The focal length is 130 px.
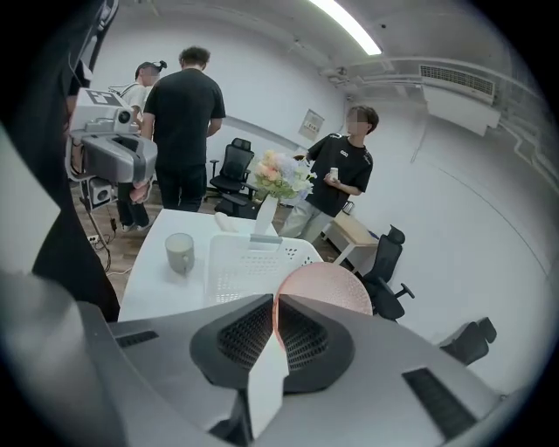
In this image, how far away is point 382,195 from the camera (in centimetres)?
180.8

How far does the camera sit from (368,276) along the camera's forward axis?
130.9 cm

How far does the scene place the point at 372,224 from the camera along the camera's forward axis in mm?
1941

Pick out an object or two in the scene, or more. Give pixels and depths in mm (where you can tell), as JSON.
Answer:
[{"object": "basket", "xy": [249, 266], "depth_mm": 326}, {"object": "white table", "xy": [152, 280]}]

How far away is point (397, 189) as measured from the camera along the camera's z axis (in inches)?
62.31

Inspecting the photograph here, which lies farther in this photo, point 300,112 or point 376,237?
point 300,112

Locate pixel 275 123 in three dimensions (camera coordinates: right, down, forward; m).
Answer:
(-0.023, -1.967, 2.067)

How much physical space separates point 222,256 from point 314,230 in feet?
3.801

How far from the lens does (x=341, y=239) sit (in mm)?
2442

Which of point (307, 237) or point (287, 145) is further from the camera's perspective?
point (287, 145)

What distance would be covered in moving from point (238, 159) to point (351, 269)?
283.9cm

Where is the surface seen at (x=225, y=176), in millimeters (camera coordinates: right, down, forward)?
(-909, -939, 2178)

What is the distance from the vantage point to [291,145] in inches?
97.76

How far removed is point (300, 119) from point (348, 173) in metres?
2.075

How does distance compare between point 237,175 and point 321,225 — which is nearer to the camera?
point 321,225

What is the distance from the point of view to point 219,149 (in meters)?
2.102

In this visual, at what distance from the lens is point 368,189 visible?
201.5 cm

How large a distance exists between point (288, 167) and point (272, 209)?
8.50 inches
